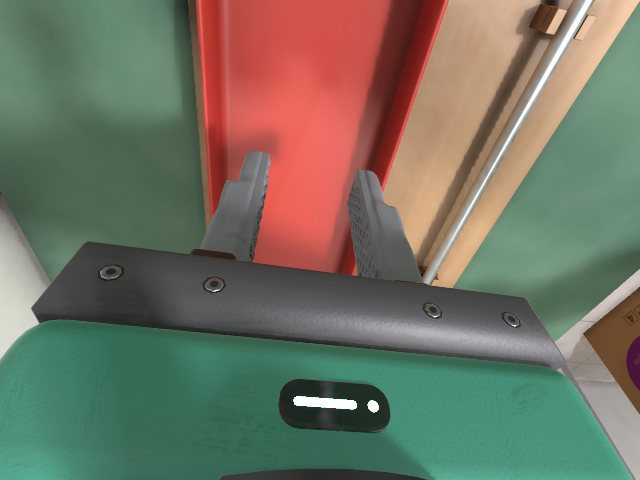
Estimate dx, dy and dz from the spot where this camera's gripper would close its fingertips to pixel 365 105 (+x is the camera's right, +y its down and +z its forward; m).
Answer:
(0.036, -0.062, 0.065)

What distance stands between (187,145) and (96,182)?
90mm

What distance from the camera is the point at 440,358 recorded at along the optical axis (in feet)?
0.227

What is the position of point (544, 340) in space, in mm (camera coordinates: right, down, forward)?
(53, 24, 78)

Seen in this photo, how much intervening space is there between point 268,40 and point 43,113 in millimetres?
176

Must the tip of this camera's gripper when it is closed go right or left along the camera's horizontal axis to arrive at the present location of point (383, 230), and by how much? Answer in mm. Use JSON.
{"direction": "right", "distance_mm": 28}

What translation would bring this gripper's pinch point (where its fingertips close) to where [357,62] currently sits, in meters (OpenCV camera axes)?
(0.028, -0.082, 0.047)

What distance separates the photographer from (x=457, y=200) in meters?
0.286

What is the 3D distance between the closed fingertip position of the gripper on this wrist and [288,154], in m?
0.097

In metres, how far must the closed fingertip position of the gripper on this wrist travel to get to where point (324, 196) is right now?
0.114

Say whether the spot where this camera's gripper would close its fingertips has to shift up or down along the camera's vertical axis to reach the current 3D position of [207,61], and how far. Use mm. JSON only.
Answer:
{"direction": "up", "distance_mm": 67}

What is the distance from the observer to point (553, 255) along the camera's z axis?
345 mm

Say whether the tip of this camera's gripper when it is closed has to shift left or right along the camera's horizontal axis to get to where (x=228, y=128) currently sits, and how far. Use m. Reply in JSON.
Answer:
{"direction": "left", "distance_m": 0.060}

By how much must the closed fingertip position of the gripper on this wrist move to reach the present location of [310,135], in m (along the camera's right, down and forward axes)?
(-0.002, -0.046, 0.079)

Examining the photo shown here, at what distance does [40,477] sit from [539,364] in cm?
9.1

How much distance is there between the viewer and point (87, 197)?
0.288 meters

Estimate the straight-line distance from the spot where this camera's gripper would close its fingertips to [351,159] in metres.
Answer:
0.101

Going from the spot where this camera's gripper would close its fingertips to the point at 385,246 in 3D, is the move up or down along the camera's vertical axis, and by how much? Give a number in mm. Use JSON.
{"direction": "down", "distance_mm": 32}

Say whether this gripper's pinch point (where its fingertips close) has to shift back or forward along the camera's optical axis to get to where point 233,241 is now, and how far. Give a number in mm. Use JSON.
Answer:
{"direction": "back", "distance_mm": 61}

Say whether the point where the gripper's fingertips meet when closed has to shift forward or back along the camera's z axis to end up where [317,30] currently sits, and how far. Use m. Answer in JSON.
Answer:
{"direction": "forward", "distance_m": 0.035}
